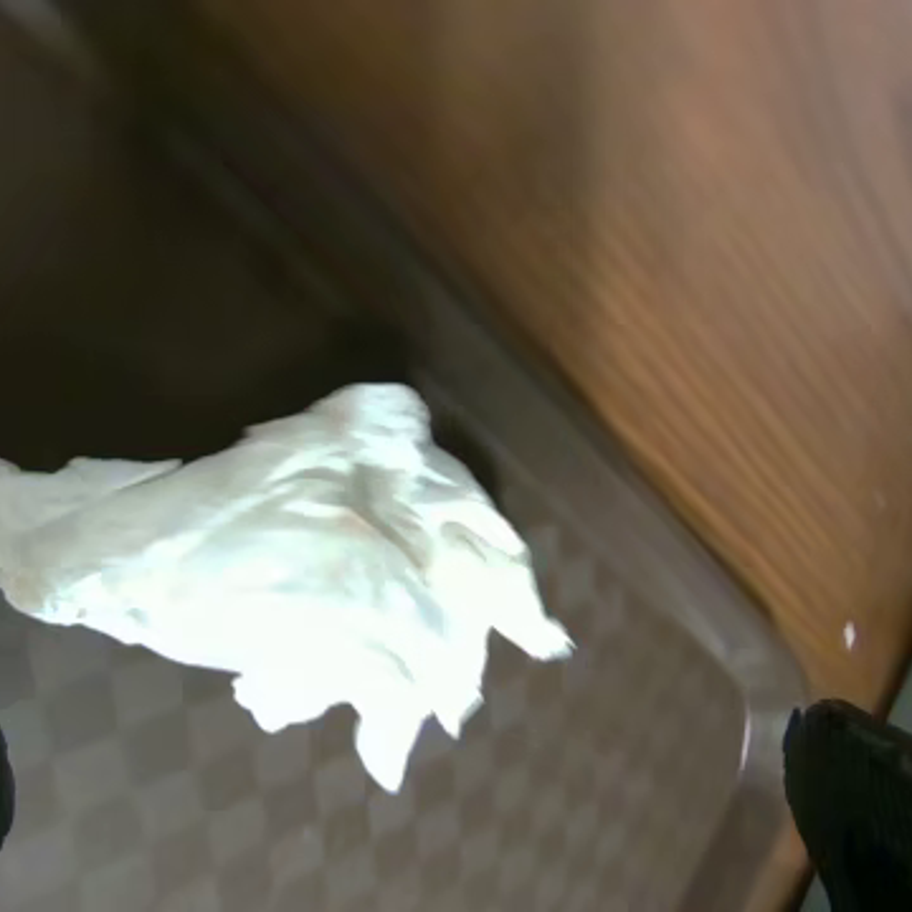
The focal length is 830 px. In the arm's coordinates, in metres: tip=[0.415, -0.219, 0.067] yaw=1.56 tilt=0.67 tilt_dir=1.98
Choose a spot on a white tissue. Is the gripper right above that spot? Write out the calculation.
White tissue: pixel (310, 561)
Spot straight below the gripper: (218, 620)
Gap right in the picture ≈ 0.016 m
Gap up in the picture ≈ 0.007 m
Picture right, in the arm's axes = (cos(yaw), sin(yaw)) = (cos(1.56), sin(1.56)) = (0.011, 1.000)
Picture up, in the arm's axes = (-sin(yaw), cos(yaw)) = (-1.000, 0.011)
Move = gap right × picture right + gap up × picture up = 0.016 × (0.011, 1.000) + 0.007 × (-1.000, 0.011) = (-0.007, 0.016) m
Goal = tip + move = (0.415, -0.219) + (-0.007, 0.016) = (0.408, -0.203) m
Length of the move = √((-0.007)² + 0.016²) = 0.017 m
Lined up (within 0.02 m)? 0.017 < 0.02, so yes
